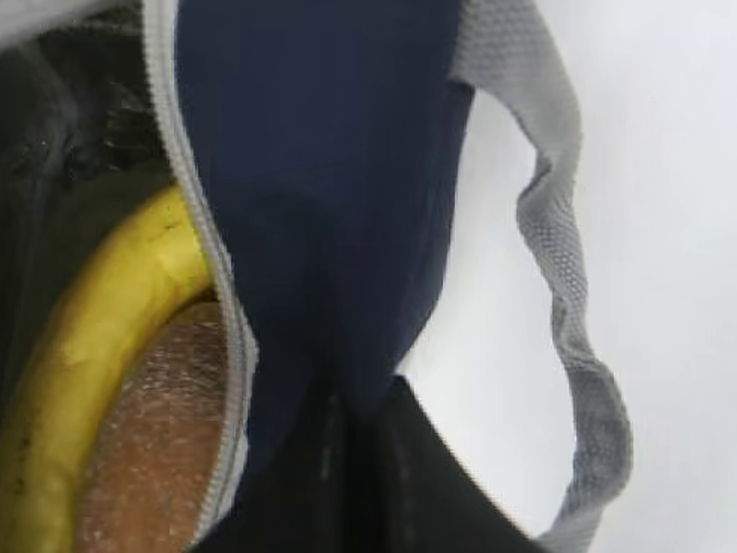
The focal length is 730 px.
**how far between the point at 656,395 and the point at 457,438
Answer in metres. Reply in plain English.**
The Euclidean distance from the point at 656,395 to the point at 457,438 measures 0.093 m.

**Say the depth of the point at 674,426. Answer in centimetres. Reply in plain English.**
The camera is separated from the point at 674,426 by 33.8 cm.

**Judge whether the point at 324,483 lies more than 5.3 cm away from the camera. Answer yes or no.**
yes

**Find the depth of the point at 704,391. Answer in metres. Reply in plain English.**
The range from the camera to the point at 704,391 is 0.338 m.

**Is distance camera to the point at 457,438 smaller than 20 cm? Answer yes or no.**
no

